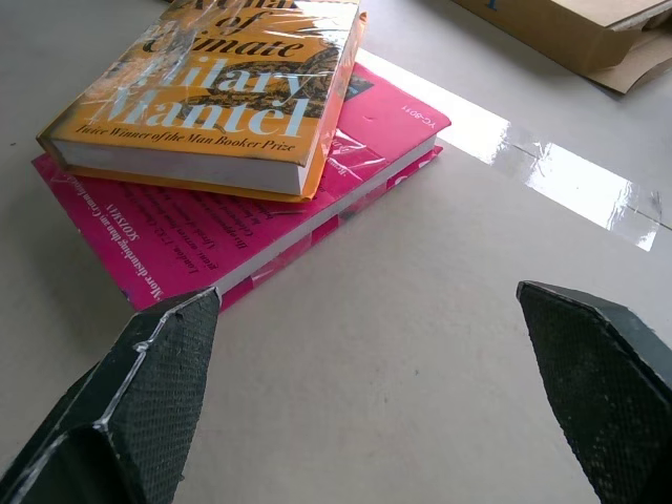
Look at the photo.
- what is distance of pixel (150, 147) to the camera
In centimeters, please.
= 18.2
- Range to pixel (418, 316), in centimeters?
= 18.9
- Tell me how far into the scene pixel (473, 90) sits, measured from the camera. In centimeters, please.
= 28.9
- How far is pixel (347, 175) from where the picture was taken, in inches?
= 7.9
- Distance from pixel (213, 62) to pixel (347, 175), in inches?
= 4.0
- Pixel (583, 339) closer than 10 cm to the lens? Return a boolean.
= true
